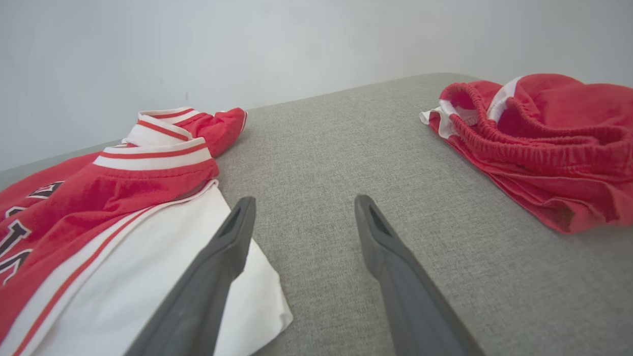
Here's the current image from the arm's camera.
Q: Tell me the distance from the camera to the spot at pixel (310, 165).
A: 21.4 centimetres
Q: Determine whether the spot at pixel (504, 251) or the spot at pixel (369, 244) is closer to the camera.
A: the spot at pixel (369, 244)
Q: Note to self: check how much farther the spot at pixel (279, 27) is from the camera than the spot at pixel (465, 140).
A: 28.2 centimetres
Q: Work out how far the spot at pixel (247, 24) is from the camera's viewpoint.
A: 46.5 centimetres
Q: So how far away from us is the spot at pixel (211, 313) in this picture?
A: 6.6 centimetres
